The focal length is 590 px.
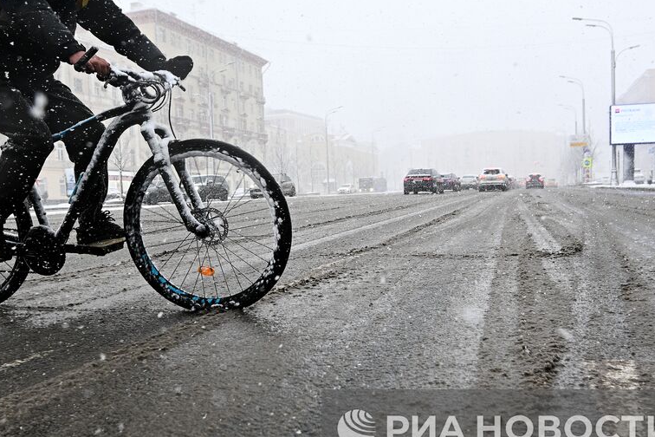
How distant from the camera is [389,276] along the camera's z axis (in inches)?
128

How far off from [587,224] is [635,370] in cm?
539

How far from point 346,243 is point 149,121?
2.58 m

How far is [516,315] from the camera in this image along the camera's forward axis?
232 cm

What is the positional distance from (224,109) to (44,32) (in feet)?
234

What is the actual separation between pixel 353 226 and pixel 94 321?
442 cm

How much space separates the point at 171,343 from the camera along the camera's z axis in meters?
2.00

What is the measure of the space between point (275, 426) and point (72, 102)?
212 centimetres

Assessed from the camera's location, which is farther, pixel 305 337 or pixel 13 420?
pixel 305 337

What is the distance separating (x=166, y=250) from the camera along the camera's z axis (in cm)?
267

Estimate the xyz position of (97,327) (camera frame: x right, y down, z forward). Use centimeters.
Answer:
(-88, 41, 227)

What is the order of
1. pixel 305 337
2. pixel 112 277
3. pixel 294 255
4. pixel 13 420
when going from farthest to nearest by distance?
pixel 294 255
pixel 112 277
pixel 305 337
pixel 13 420

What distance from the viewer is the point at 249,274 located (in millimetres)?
2754

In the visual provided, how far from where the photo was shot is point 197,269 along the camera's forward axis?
116 inches

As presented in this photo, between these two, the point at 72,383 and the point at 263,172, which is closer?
the point at 72,383

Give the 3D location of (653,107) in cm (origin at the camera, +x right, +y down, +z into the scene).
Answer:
(2046, -699, 3673)

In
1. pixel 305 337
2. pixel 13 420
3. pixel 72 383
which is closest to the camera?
pixel 13 420

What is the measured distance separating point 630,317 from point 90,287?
2.55m

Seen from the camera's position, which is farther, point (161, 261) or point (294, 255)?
point (294, 255)

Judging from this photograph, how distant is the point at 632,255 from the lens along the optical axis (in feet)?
13.0

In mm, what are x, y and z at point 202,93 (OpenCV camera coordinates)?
(-13910, -13950, 64142)

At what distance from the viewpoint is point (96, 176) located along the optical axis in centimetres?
267

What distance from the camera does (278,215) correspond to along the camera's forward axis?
2546 mm
